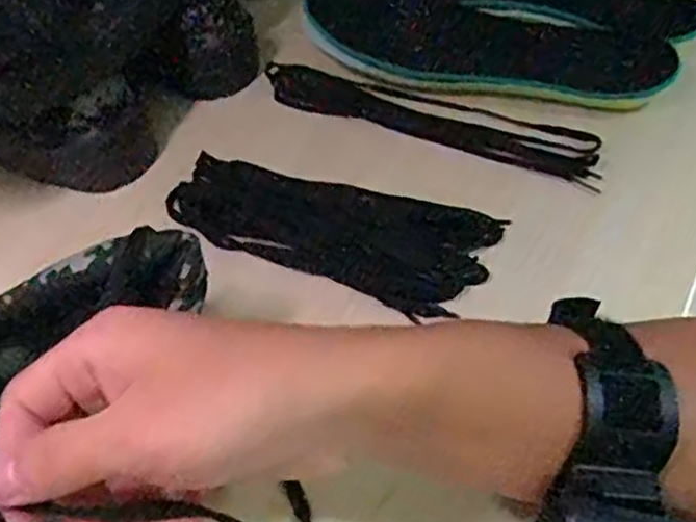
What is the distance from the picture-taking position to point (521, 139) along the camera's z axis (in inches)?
19.33

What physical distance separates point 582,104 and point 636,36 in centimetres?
6.7

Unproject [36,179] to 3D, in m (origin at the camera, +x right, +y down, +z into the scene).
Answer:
(-0.202, -0.053, 0.493)

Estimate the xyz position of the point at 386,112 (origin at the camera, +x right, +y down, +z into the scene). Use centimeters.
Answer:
(2.7, -10.3, 52.5)

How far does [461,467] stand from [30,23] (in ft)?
1.07

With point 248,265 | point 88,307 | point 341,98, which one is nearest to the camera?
point 88,307

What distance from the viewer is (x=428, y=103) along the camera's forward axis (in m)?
0.52

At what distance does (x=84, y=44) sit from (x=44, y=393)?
255 millimetres

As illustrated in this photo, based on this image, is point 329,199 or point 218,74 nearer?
point 329,199

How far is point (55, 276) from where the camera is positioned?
0.32 meters

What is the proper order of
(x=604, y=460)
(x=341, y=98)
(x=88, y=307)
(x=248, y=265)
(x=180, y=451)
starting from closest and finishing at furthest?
1. (x=180, y=451)
2. (x=604, y=460)
3. (x=88, y=307)
4. (x=248, y=265)
5. (x=341, y=98)

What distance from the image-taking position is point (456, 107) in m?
0.52

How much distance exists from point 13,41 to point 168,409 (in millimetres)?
268

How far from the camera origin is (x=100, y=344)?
254mm

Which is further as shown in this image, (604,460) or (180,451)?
(604,460)

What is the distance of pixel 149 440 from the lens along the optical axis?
239 millimetres

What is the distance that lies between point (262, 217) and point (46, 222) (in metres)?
0.14

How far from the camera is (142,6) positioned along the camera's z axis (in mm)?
471

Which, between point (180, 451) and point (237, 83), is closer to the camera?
point (180, 451)

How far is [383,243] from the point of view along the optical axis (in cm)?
43.2

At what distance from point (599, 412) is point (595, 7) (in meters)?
0.34

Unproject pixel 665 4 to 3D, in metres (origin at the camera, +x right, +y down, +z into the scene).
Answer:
(0.214, -0.173, 0.509)

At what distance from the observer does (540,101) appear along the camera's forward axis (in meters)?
0.50
